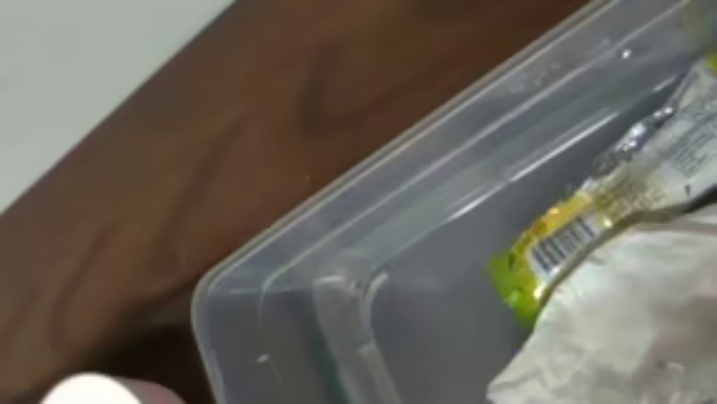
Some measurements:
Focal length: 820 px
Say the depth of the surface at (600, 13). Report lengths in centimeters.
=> 25.7 cm
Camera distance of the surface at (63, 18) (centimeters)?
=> 42.1 cm
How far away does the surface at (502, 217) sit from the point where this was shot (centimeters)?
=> 37.5 cm
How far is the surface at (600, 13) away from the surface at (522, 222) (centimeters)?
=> 13.2 cm
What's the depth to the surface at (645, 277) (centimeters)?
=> 30.6 cm
